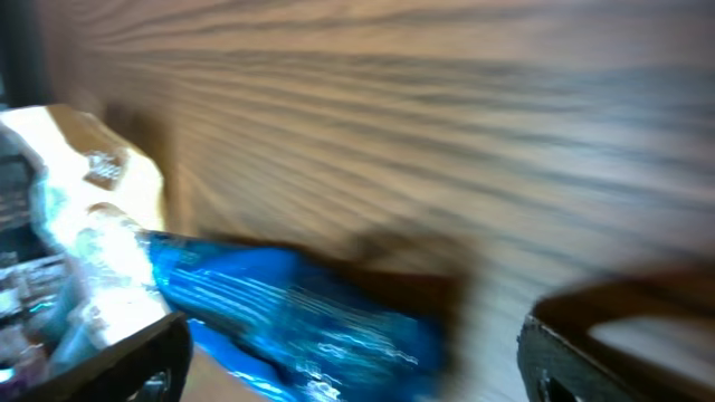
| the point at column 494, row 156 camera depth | 4 inches |
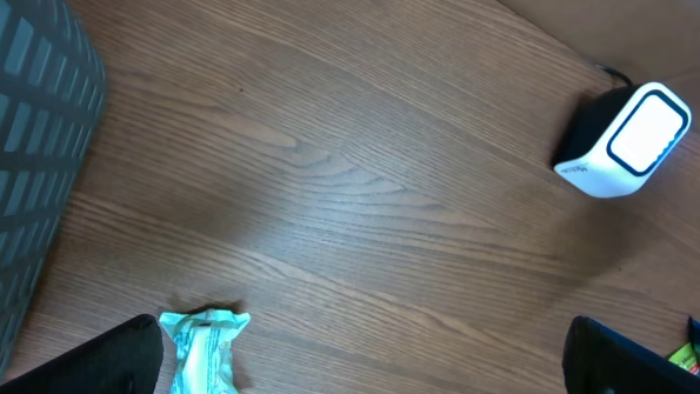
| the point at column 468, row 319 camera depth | 18 inches |
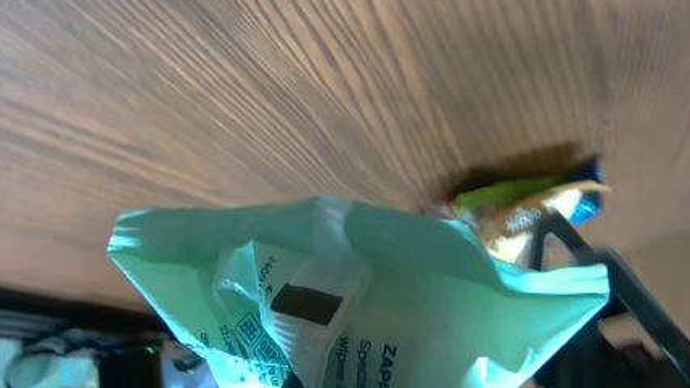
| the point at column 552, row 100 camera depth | 15 inches |
